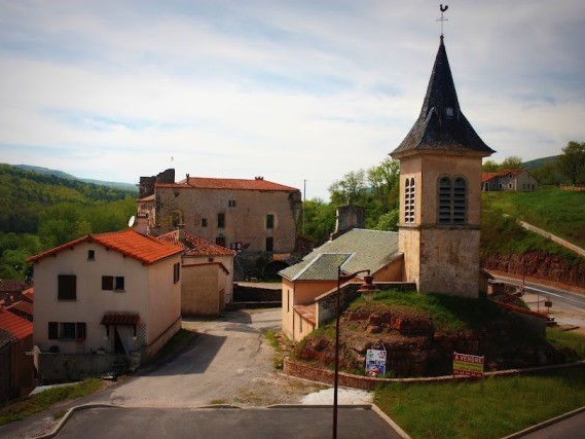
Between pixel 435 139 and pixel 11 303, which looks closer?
pixel 435 139

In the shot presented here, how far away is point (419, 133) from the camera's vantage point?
24.2 m

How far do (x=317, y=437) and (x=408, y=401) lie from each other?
400 cm

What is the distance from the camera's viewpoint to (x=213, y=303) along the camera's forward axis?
38063 millimetres

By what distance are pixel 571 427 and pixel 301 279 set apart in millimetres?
14095

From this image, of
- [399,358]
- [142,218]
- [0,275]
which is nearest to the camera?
[399,358]

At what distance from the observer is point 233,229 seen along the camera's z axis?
56.5 metres

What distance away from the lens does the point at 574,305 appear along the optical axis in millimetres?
39245

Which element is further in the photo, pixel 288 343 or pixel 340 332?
pixel 288 343

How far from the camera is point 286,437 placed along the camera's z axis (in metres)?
15.6

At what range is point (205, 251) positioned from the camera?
40.5 metres

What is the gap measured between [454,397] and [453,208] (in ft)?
28.6

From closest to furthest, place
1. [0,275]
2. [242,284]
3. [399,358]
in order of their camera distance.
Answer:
[399,358] < [242,284] < [0,275]

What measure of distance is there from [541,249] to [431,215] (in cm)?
3338

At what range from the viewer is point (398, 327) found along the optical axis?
2102 cm

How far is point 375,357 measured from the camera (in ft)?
66.0

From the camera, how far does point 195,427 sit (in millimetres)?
16502

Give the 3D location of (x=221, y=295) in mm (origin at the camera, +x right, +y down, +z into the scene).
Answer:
(-5420, 5815, 40498)

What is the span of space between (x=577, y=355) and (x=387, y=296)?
28.8 feet

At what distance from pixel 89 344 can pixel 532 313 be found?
20.3 m

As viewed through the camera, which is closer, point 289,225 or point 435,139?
point 435,139

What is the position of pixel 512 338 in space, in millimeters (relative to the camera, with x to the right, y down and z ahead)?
(9182, 4977, 21981)

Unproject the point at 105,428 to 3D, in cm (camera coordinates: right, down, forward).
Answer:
(-576, 642, 1634)
